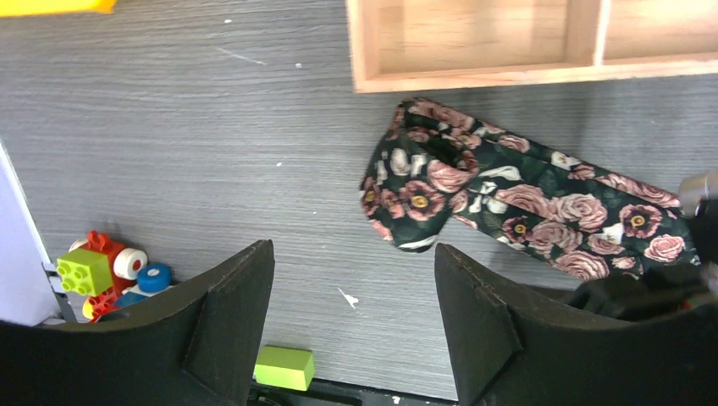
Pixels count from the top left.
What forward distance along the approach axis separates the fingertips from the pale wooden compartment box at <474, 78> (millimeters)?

81

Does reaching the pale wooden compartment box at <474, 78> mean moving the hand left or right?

right

